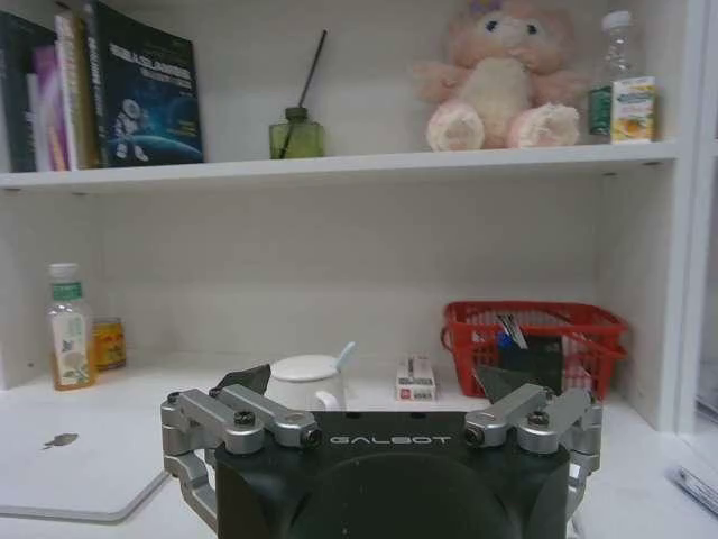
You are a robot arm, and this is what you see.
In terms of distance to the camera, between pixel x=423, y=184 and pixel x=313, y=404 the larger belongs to pixel x=423, y=184.
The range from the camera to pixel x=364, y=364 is 79.9 cm.
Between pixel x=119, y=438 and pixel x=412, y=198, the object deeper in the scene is pixel x=412, y=198.
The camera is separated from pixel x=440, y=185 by 77.5 cm.
